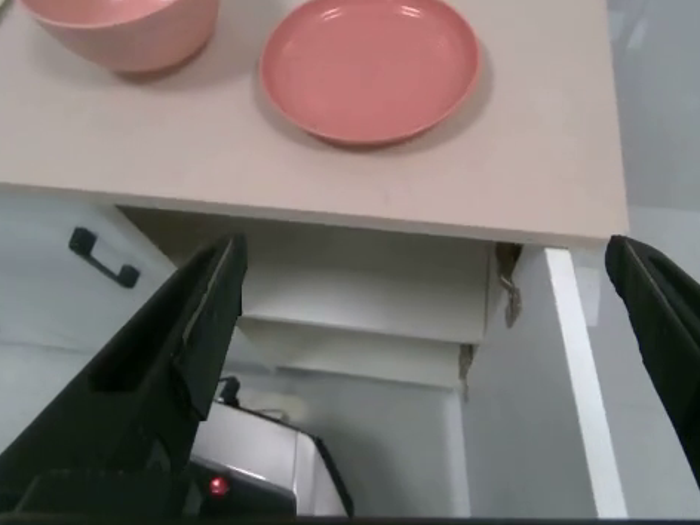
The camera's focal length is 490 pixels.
Prompt: depth from camera for the spot at pixel 128,162
Report lengths in m.
Response: Estimated at 0.371 m.

Prompt: The spot at pixel 657,199 is how far from the camera in m?
Response: 1.073 m from the camera.

Prompt: What's the camera depth reading for the spot at pixel 543,92 in m?
Response: Estimated at 0.365 m.

Prompt: Need depth of the spot at pixel 550,246 from the camera. Report lengths in m.
Response: Maybe 0.322 m.

Prompt: With the spot at pixel 479,292 as zero, what's the depth of the spot at pixel 684,205 in m?
Response: 0.418 m farther.

Prompt: Compute the norm of the vector from the spot at pixel 550,246 to the spot at pixel 684,205. Report lengths in m.
Response: ~1.012 m

